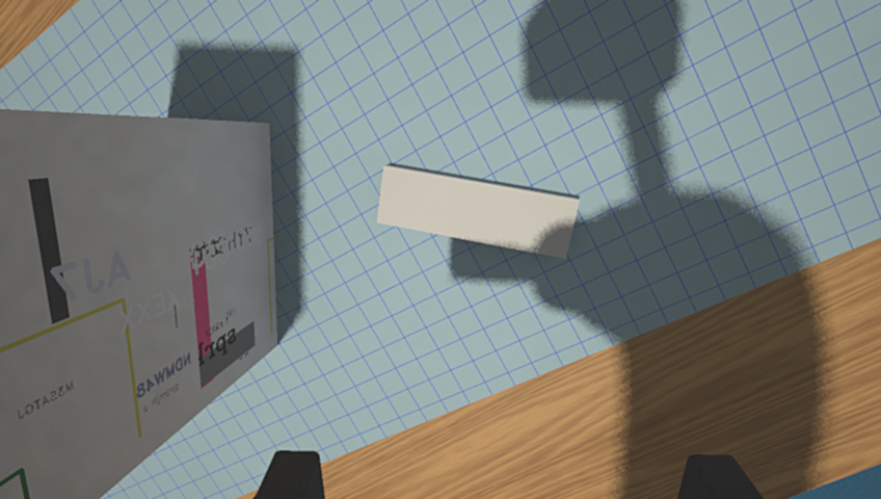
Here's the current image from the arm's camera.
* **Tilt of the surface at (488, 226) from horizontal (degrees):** 0°
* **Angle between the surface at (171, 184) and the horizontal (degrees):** 90°
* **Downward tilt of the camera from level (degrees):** 73°
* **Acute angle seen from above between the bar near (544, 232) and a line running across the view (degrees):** 9°
